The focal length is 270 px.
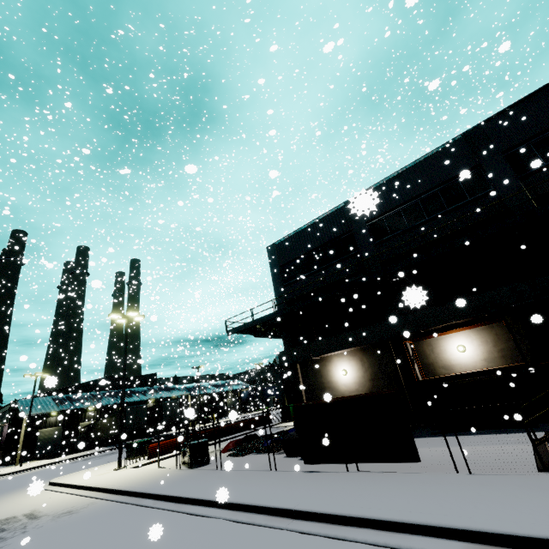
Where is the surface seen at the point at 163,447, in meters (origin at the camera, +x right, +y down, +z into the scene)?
(-7.95, 12.38, 19.66)

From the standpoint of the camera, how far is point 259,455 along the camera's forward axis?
1456 cm

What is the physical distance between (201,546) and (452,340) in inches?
567

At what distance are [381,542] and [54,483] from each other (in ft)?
67.6

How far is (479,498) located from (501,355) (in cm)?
1050

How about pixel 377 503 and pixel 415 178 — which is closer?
pixel 377 503

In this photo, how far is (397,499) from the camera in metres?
6.17

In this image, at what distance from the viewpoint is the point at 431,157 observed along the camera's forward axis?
57.5 feet

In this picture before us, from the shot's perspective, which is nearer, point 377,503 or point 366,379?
point 377,503

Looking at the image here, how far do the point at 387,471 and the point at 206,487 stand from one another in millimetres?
6250

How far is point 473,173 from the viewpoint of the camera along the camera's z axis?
15938 millimetres

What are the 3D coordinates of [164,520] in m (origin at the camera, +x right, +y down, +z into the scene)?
(-3.30, 7.37, 8.23)

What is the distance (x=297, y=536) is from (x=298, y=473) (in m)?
3.72

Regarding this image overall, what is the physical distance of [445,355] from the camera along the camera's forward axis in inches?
585

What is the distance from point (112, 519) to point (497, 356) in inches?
685

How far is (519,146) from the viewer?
1471 cm

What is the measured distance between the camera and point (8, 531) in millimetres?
9867

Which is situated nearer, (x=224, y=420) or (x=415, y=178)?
(x=415, y=178)

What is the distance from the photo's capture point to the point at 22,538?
29.1 feet

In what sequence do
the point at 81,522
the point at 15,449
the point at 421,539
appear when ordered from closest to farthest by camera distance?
the point at 421,539, the point at 81,522, the point at 15,449

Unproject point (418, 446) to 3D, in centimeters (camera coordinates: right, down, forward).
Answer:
(563, 674, 1075)

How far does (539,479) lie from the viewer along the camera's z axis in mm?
5910

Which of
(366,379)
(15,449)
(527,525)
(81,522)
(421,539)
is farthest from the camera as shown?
(15,449)
